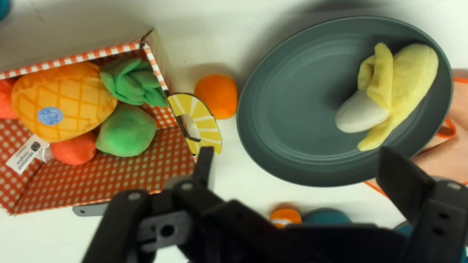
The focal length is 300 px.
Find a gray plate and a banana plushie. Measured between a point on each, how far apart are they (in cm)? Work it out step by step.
Gray plate: pixel (300, 85), depth ~ 37.8 cm
Banana plushie: pixel (395, 77), depth ~ 31.6 cm
Gap in the image plane ~ 8.6 cm
Depth gap = 37.8 - 31.6 = 6.2 cm
Straight-line distance = sqrt(gap in the image plane**2 + depth gap**2) = sqrt(8.6**2 + 6.2**2) = 10.6 cm
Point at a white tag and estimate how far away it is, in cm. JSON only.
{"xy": [30, 150], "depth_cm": 33.0}
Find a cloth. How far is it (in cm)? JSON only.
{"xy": [454, 158], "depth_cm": 44.0}
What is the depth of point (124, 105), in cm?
36.3
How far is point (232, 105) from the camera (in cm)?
35.9
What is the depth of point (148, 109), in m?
0.396
